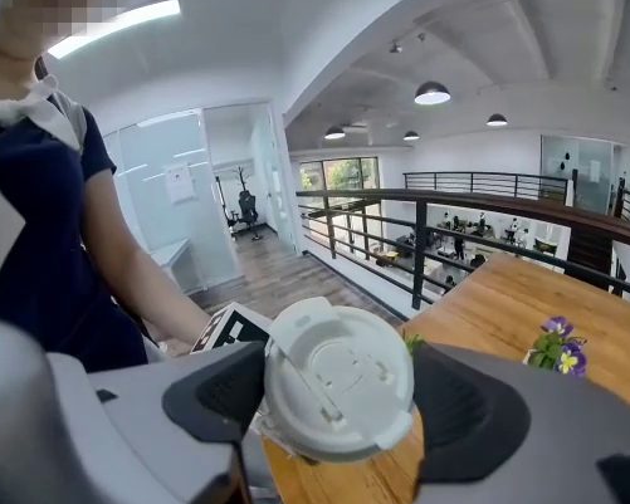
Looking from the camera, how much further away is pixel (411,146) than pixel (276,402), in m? 4.8
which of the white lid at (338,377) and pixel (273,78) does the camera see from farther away pixel (273,78)
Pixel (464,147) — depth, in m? 3.6
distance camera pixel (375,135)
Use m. 4.6
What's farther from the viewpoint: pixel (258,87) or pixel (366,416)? pixel (258,87)
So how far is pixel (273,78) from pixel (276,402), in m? 3.2
